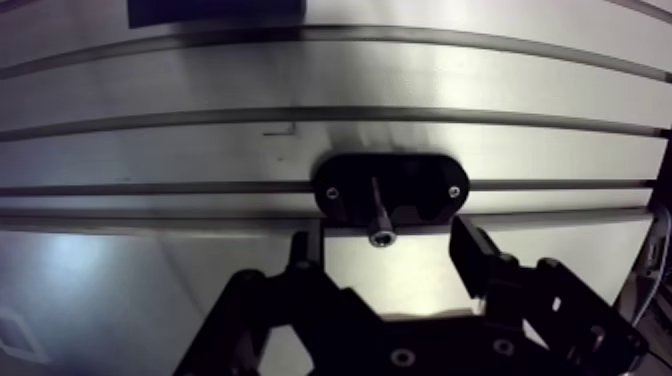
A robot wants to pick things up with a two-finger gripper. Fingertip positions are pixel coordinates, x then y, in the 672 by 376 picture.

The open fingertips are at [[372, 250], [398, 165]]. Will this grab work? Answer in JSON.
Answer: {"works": true}

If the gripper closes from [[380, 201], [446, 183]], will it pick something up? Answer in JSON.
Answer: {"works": false, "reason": "finger_hits_object"}

